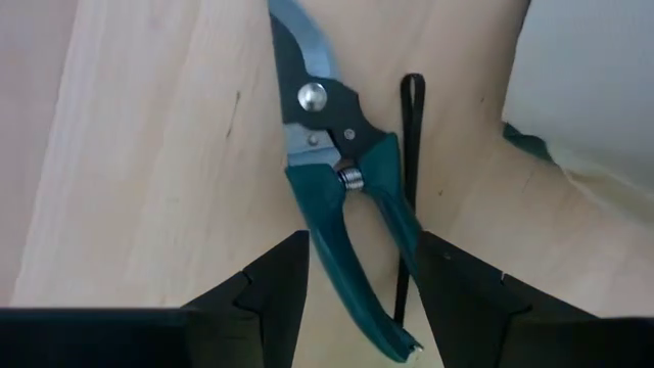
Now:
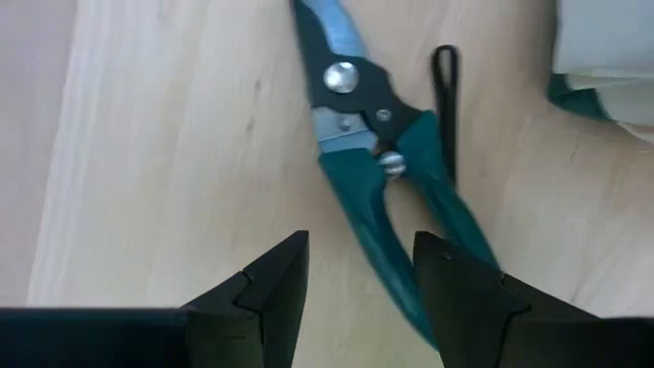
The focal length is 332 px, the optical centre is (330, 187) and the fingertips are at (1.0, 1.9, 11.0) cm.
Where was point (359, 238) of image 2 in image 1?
[316, 244]
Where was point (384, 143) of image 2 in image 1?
[347, 159]
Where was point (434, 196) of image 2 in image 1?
[387, 212]
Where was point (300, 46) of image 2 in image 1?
[277, 65]
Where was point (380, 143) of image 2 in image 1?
[343, 159]
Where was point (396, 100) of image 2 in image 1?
[363, 121]
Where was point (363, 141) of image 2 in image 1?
[327, 157]
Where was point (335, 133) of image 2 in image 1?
[303, 147]
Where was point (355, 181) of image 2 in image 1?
[316, 193]
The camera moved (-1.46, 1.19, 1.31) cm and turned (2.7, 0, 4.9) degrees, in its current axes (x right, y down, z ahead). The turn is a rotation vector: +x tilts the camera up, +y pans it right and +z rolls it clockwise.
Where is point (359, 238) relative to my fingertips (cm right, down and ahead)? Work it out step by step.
In image 1: (316, 244)
Lens distortion: small
Corrected for the turn = (316, 244) rotated by (-2.7, 0, -4.9) degrees = (322, 261)
Disparity in x = 322 - 359 = -37 px
Pixels from centre = 322 - 330 = -8 px
Depth = (focal length * move right - pixels from centre * move ahead) / disparity = (332 * (-1.46) - (-8) * 1.31) / (-37) = (-484.72 - (-10.48)) / (-37) = -474.24 / (-37) = 12.8 cm
Right of the camera = (x - centre x) * depth / focal length = (359 - 330) * 12.8 / 332 = 1.1 cm
Down from the camera = (y - centre y) * depth / focal length = (238 - 187) * 12.8 / 332 = 2.0 cm
From the fingertips = (right, down, depth) - fingertips = (1.1, 2.0, 12.8) - (1.0, 1.9, 11.0) = (0.1, 0.1, 1.8) cm
Between the fingers? no
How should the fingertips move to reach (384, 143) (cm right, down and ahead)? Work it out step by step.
In image 1: (347, 159)
Lens distortion: small
Corrected for the turn = (347, 159) rotated by (-2.7, 0, -4.9) degrees = (345, 173)
Disparity in x = 345 - 384 = -39 px
Pixels from centre = 345 - 330 = 15 px
Depth = (focal length * move right - pixels from centre * move ahead) / disparity = (332 * (-1.46) - 15 * 1.31) / (-39) = (-484.72 - 19.65) / (-39) = -504.37 / (-39) = 12.9 cm
Right of the camera = (x - centre x) * depth / focal length = (384 - 330) * 12.9 / 332 = 2.1 cm
Down from the camera = (y - centre y) * depth / focal length = (143 - 187) * 12.9 / 332 = -1.7 cm
From the fingertips = (right, down, depth) - fingertips = (2.1, -1.7, 12.9) - (1.0, 1.9, 11.0) = (1.1, -3.6, 1.9) cm
Between the fingers? no
